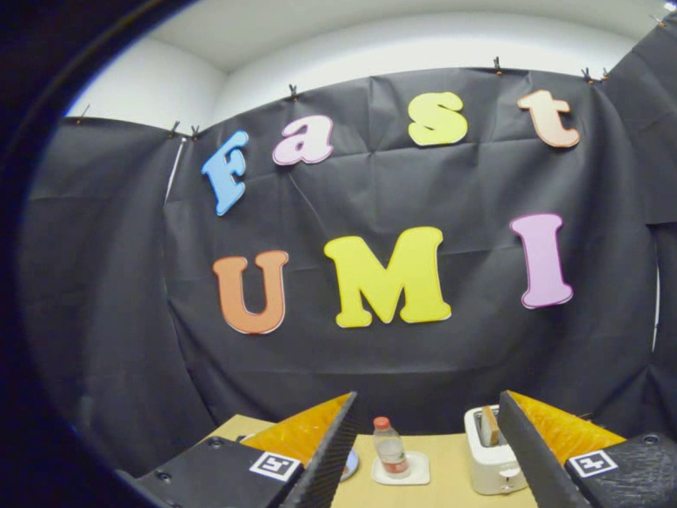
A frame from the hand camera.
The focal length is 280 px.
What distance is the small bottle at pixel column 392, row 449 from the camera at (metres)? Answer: 0.419
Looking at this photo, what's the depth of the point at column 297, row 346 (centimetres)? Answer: 86.7
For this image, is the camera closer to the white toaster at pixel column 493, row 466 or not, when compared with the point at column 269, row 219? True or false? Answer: True.
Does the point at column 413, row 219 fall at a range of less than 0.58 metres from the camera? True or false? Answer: False.
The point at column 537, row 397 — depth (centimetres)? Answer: 60.1
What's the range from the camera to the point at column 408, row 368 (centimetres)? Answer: 74.3
